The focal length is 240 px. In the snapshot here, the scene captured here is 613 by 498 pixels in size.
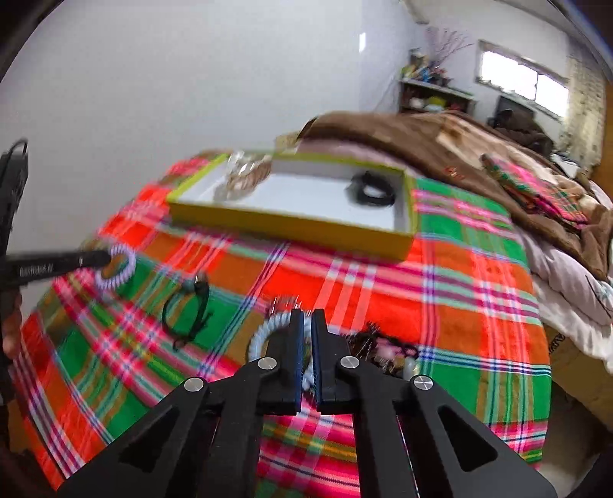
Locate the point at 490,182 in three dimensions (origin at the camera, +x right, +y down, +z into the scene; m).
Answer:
(0.453, -0.181, 0.421)

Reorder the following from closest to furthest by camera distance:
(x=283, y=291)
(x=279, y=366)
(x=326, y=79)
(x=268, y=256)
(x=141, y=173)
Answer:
(x=279, y=366) < (x=283, y=291) < (x=268, y=256) < (x=141, y=173) < (x=326, y=79)

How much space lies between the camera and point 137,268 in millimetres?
207

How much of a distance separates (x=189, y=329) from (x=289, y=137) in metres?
1.26

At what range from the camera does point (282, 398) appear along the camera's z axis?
0.07 meters

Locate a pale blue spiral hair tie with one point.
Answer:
[263,331]

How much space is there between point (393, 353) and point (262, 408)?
0.10 meters

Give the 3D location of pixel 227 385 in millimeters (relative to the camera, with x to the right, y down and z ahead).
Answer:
(-27, 45, 71)

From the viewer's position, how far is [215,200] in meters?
0.29

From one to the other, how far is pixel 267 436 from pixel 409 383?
0.307ft

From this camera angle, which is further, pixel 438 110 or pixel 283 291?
pixel 438 110

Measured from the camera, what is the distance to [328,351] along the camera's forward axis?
9.0 cm

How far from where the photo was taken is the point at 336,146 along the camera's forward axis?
48.0cm

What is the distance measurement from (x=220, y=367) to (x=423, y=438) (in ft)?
0.43

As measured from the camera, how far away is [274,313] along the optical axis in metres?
0.17

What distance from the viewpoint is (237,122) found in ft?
3.07

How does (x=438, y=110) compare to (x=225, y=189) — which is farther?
(x=438, y=110)

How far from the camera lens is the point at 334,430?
0.11 metres
